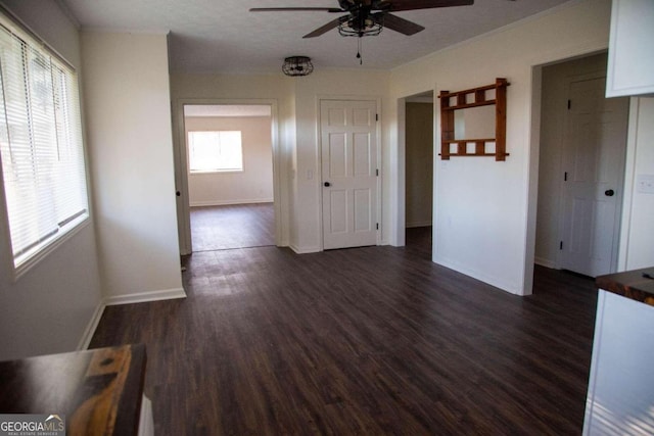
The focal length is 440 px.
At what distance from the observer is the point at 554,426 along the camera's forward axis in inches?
82.4

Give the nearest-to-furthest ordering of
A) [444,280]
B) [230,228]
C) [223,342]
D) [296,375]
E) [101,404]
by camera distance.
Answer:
[101,404]
[296,375]
[223,342]
[444,280]
[230,228]

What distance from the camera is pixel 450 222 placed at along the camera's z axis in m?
4.93

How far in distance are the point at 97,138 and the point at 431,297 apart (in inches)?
127

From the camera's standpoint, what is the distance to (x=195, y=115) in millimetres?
11016

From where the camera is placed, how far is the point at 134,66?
149 inches

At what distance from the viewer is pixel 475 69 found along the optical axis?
14.2ft

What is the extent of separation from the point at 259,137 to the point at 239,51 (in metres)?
7.07

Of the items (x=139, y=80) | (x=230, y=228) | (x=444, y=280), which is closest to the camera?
(x=139, y=80)

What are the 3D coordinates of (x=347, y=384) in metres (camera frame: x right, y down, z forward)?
(0.12, 0.95, 2.53)

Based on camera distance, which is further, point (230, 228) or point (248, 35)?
point (230, 228)

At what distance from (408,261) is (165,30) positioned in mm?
3516

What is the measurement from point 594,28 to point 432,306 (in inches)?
94.9

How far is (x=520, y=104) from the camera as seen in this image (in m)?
3.86

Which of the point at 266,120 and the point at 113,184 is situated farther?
the point at 266,120

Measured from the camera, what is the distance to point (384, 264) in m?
5.17

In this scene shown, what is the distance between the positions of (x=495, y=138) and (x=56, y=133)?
139 inches

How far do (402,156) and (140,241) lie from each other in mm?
3464

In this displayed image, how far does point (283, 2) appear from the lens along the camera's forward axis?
315 cm

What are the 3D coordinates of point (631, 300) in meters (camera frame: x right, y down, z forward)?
(1.10, 0.30, 1.60)

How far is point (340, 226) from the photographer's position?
19.9ft

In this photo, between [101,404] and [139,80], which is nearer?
[101,404]

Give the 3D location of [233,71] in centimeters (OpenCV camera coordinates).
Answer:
(-121, -189, 572)
